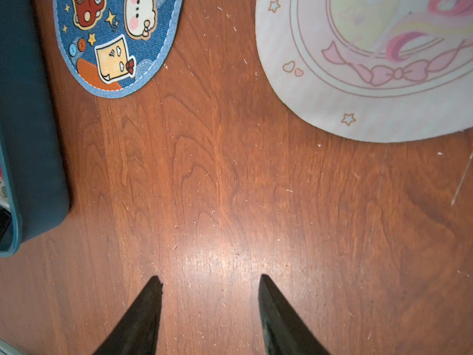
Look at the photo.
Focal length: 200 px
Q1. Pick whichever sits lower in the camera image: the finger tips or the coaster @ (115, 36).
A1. The finger tips are lower in the camera image.

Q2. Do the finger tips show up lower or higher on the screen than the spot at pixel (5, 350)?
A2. In the image, the finger tips appear higher than the spot at pixel (5, 350).

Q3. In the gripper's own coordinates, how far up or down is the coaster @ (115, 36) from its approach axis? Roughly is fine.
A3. Move 0.12 m up.

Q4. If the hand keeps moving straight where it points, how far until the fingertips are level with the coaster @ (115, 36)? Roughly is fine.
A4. Approx. 0.18 m.

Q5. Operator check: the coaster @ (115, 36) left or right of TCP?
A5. That's left.

